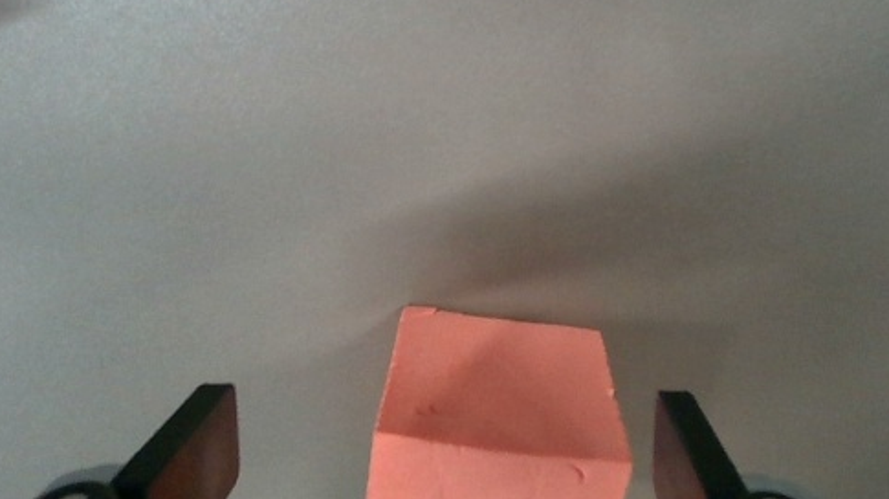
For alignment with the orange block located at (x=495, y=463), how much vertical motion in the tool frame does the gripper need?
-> Down 0.3in
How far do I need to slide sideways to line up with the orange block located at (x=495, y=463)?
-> Right 0.4in
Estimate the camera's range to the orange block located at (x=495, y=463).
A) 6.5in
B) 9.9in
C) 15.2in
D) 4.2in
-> A)
